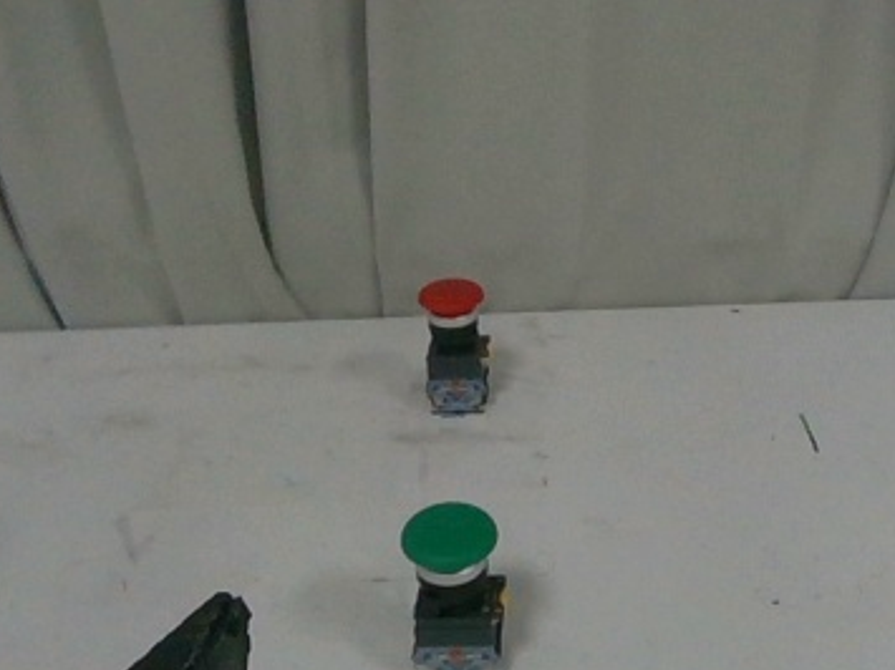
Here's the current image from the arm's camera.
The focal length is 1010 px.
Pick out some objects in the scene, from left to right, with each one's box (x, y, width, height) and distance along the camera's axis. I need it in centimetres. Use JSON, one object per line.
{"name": "green push button", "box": [401, 501, 96, 73], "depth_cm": 39.3}
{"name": "red push button", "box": [419, 277, 65, 43], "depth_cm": 57.4}

